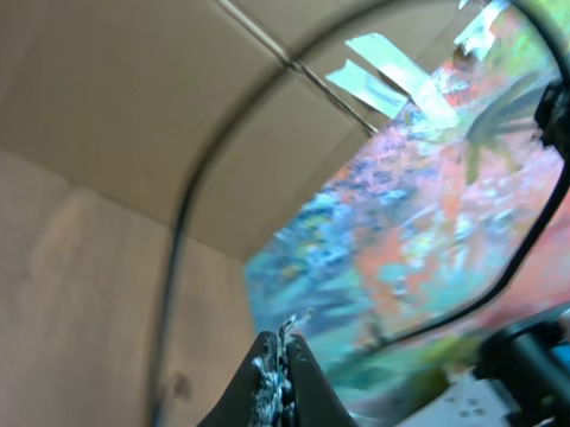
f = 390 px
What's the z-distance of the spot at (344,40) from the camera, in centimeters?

70.1 centimeters

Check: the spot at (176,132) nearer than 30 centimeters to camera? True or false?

false

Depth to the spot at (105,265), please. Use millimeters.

652 millimeters

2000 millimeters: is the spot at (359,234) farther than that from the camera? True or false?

false

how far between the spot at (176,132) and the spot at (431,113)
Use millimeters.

546 millimeters

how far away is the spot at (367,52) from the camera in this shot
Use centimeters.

72.4 centimeters

